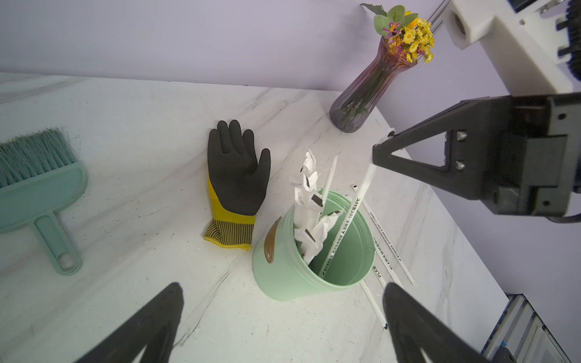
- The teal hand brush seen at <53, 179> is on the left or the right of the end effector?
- left
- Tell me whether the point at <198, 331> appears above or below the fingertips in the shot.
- below
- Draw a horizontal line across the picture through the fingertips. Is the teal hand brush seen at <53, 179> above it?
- yes
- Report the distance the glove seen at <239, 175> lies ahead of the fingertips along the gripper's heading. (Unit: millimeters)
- ~271 mm
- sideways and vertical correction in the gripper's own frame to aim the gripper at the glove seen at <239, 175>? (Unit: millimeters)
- left: 84 mm, down: 75 mm
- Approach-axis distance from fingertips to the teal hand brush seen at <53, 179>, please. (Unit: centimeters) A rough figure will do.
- ~18 cm
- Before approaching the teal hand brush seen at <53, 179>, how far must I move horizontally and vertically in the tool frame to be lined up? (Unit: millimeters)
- left: 308 mm, down: 34 mm
